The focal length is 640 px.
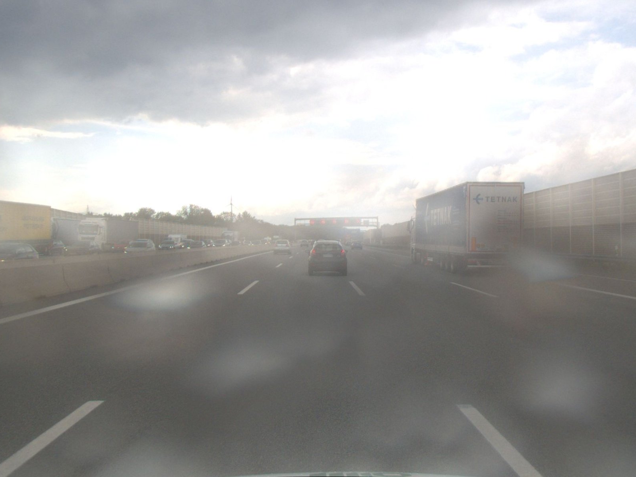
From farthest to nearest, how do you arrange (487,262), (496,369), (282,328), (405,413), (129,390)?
1. (487,262)
2. (282,328)
3. (496,369)
4. (129,390)
5. (405,413)

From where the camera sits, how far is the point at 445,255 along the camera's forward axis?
32838 millimetres

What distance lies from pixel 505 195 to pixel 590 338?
17.8 metres

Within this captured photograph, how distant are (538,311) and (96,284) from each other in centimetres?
1338

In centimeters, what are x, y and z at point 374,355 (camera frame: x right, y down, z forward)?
(75, 149, 861)

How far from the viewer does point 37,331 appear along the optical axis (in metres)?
10.6

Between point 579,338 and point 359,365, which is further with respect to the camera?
point 579,338

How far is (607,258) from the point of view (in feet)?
125

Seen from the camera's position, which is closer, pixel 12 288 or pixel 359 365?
pixel 359 365

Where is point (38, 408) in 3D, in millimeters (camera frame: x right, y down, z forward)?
(-2519, 1458, 5826)

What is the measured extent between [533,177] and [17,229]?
35.4m

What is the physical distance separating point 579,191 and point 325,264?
28168mm

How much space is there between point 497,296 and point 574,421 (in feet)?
41.4

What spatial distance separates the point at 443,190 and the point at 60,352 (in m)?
26.6

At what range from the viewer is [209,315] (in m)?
13.1

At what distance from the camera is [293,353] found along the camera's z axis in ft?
28.8

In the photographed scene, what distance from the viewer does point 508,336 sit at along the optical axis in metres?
10.2

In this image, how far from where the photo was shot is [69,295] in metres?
17.5

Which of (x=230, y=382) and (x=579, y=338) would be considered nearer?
(x=230, y=382)

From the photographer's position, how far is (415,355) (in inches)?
339

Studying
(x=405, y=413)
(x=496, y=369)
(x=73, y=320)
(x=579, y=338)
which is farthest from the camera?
(x=73, y=320)

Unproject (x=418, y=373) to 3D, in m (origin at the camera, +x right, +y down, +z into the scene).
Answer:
(1.16, 1.49, 7.43)

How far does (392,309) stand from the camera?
47.4ft
